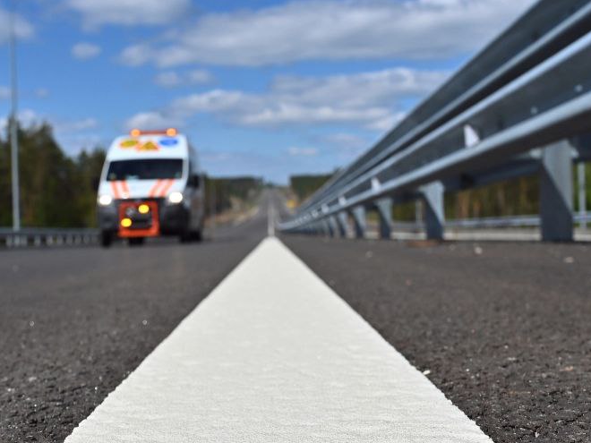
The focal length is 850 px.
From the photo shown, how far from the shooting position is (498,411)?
2383 mm

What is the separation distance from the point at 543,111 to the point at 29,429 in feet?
23.5

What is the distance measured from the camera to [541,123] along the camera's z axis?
7941mm

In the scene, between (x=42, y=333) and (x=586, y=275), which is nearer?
(x=42, y=333)

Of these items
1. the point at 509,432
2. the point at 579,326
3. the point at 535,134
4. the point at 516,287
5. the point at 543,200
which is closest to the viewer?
the point at 509,432

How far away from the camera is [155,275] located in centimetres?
942

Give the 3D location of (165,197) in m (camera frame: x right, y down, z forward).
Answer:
(-3.54, -0.64, 23.03)

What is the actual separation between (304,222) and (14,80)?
57.6ft

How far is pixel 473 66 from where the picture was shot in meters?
11.5

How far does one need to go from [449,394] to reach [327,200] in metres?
30.4

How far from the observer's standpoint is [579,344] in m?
3.50

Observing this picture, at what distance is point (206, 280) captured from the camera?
8.57 m

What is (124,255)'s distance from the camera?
52.8 ft

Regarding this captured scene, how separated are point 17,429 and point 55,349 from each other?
5.15 feet

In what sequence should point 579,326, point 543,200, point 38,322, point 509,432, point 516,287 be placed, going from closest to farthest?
point 509,432, point 579,326, point 38,322, point 516,287, point 543,200

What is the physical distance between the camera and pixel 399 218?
65.2 metres

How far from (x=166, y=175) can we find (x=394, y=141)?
25.7 ft

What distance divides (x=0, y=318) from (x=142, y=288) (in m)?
2.29

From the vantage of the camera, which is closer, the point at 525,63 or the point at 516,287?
the point at 516,287

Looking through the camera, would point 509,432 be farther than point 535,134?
No

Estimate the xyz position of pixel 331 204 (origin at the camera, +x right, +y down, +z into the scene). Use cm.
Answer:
(128, -58, 3032)

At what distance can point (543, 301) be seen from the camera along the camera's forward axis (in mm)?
5112

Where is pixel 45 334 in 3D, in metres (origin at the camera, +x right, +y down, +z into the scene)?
(-1.32, 0.59, 4.39)
